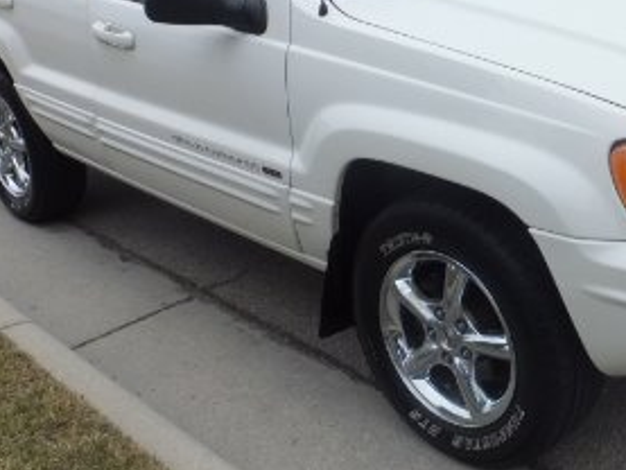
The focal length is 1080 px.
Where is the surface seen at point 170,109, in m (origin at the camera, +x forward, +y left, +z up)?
(4.13, 0.54, 0.48)

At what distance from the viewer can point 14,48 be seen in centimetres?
513

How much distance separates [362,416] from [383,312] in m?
0.45

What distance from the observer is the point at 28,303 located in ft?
15.9

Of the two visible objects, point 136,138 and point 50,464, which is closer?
point 50,464

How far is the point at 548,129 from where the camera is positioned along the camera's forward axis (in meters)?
2.75

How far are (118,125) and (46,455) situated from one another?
1.52 metres

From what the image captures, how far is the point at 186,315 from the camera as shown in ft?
15.1

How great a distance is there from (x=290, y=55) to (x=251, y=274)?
5.39ft

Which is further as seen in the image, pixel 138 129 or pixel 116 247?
pixel 116 247

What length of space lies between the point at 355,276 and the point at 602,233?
1.00 metres

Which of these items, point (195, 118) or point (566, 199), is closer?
point (566, 199)

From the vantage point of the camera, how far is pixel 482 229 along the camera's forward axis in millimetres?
2980

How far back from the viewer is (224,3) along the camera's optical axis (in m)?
3.50

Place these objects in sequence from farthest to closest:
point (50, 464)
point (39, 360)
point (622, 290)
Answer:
1. point (39, 360)
2. point (50, 464)
3. point (622, 290)

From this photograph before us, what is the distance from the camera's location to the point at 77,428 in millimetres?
3590

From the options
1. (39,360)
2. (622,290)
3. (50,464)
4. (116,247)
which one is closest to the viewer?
(622,290)

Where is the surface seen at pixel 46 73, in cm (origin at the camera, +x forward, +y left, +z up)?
(495, 119, 73)

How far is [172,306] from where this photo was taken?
185 inches

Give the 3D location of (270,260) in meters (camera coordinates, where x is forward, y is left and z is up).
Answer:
(5.02, 0.19, -0.12)

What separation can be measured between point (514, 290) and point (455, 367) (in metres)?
0.49

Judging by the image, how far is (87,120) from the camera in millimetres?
4696

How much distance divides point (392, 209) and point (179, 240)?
7.57ft
